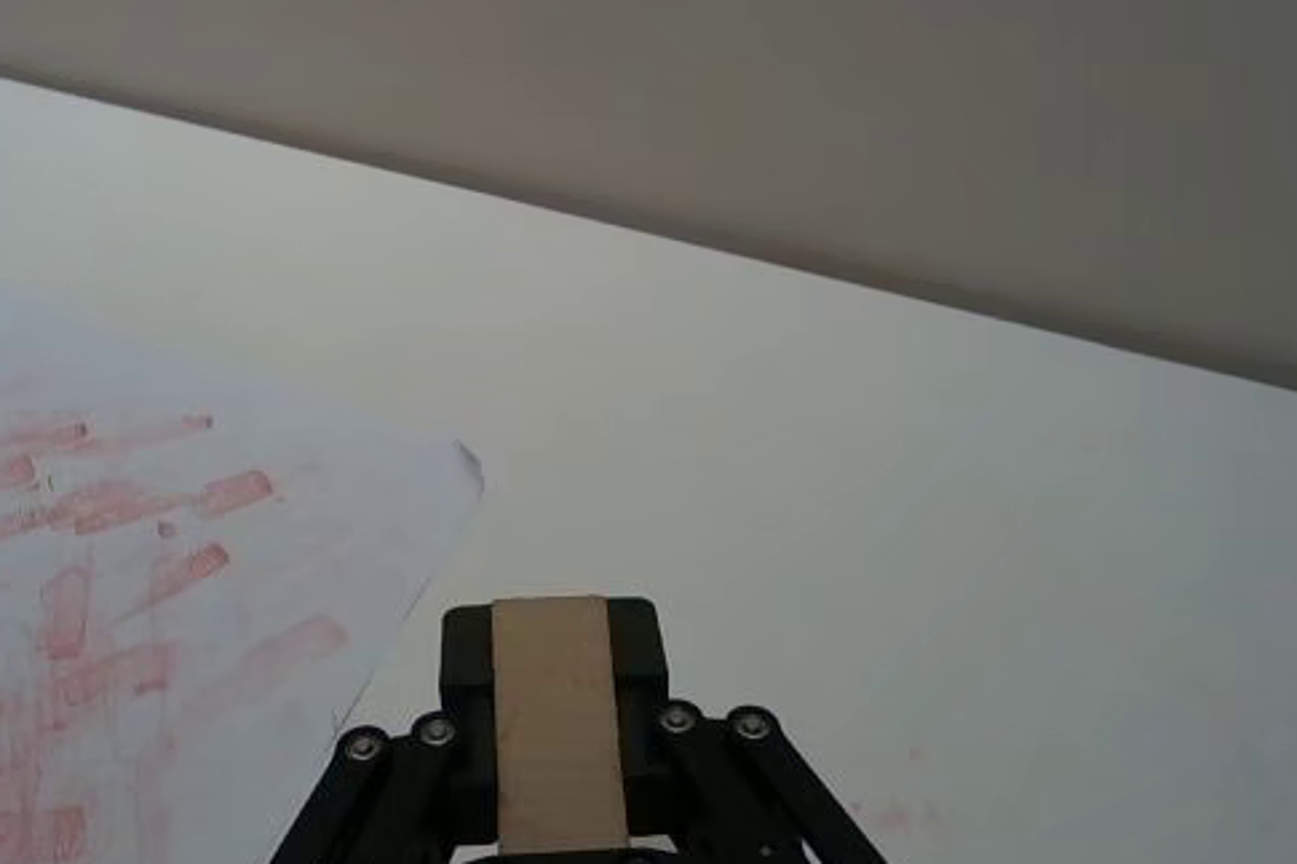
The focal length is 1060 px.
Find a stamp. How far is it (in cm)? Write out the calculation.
Location: (557, 718)
Endpoints: (495, 726), (615, 722)
Apparent span = √((615 - 495)² + (726 - 722)²) = 120 px
Physical span ≈ 1.6 cm
Distance from the camera = focal length × physical span / apparent span = 1060 × 1.6 / 120 = 14.1 cm
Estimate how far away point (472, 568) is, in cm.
29.0
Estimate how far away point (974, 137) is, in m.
0.332
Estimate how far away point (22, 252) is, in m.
0.369
